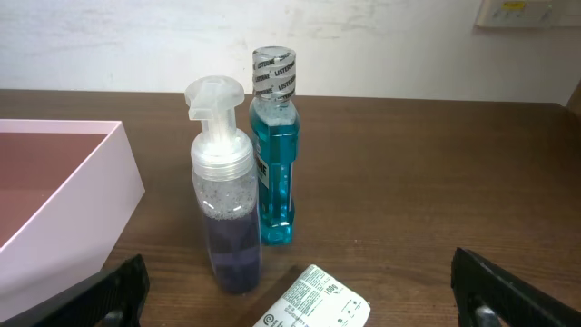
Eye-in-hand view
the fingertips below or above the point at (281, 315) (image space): above
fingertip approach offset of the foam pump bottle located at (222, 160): 9 centimeters
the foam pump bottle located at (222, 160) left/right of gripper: left
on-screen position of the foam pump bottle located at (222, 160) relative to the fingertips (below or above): above
